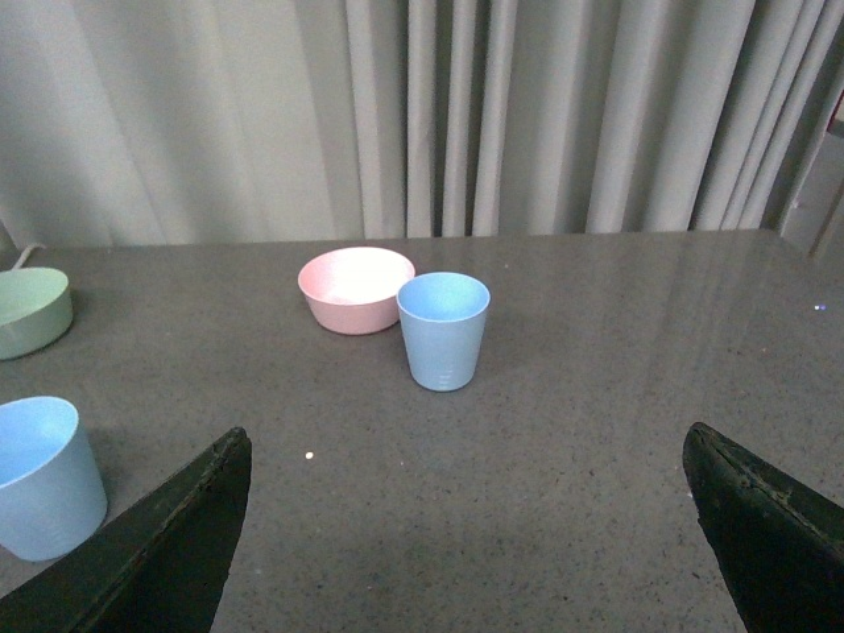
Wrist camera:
gap fingertips the cup at x=54, y=504	32.0 cm.
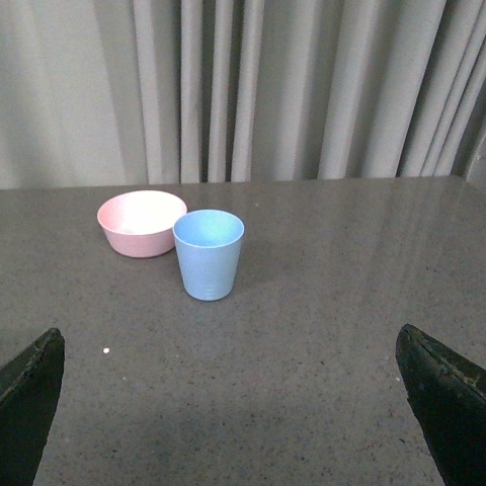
gap fingertips the cup at x=208, y=235	37.1 cm.
